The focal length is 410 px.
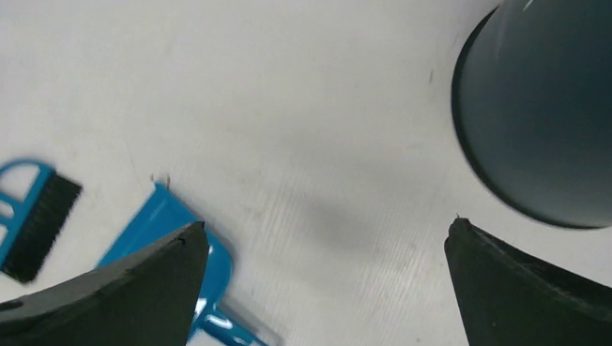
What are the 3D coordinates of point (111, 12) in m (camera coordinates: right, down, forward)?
(-0.186, -0.153, 0.398)

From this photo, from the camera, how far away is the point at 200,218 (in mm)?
377

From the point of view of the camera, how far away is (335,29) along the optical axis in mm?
383

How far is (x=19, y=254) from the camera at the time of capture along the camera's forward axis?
0.382 meters

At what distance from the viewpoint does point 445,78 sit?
0.372 m

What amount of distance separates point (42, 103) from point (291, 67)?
0.237 metres

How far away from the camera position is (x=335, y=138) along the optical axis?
37.5 centimetres

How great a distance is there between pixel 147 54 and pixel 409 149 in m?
0.262

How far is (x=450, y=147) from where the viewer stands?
366 mm

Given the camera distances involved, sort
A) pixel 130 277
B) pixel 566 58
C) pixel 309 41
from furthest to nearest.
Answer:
pixel 309 41 → pixel 566 58 → pixel 130 277

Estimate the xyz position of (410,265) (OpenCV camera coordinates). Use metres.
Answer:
(0.094, 0.084, 0.360)

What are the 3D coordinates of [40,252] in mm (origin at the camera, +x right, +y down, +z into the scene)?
(-243, 73, 381)

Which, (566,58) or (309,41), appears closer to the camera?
(566,58)

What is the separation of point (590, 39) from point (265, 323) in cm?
31.9

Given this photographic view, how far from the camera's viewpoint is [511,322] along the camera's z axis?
3.67 inches

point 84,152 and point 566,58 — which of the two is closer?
point 566,58

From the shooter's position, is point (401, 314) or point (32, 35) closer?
point (401, 314)

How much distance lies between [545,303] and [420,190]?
29.1 cm

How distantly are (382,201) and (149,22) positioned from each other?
27.8 cm

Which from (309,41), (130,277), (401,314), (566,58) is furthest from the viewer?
(309,41)

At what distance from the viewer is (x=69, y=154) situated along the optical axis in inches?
15.31

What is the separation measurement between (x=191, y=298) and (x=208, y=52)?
30.4 centimetres

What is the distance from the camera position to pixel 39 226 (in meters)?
0.383
